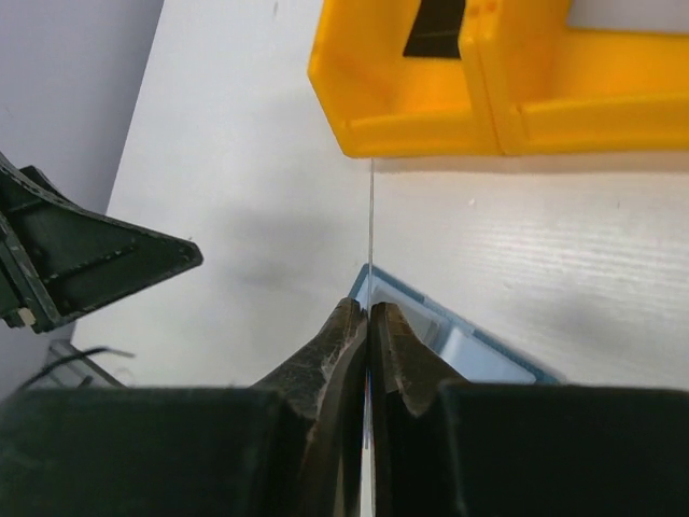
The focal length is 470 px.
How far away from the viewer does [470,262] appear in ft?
0.94

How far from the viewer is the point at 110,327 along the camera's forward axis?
0.58 metres

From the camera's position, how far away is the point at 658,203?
22.4cm

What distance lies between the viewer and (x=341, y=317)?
0.424 feet

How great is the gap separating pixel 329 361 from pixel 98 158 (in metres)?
0.70

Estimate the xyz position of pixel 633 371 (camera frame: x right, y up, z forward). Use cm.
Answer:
(14.3, -5.6, 21.9)

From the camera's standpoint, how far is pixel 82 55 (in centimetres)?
64.3

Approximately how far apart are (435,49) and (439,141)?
93 mm

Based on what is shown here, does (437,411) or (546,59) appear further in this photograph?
(546,59)

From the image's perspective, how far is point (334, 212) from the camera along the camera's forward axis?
37.0 centimetres

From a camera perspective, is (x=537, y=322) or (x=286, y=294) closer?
(x=537, y=322)

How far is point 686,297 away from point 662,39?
0.14m

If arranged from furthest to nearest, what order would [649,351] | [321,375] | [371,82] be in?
1. [371,82]
2. [649,351]
3. [321,375]

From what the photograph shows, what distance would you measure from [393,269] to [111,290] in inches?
6.81

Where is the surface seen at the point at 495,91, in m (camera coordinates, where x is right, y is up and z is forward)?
(0.077, 0.085, 0.229)

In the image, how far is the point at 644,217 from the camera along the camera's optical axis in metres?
0.23

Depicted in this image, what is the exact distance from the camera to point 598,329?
0.23m
